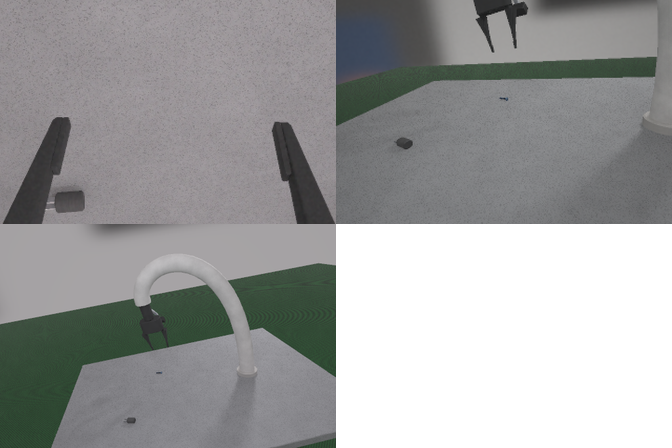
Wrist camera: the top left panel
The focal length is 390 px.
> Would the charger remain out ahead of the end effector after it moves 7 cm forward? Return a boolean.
True
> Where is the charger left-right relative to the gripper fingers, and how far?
10.7 cm left
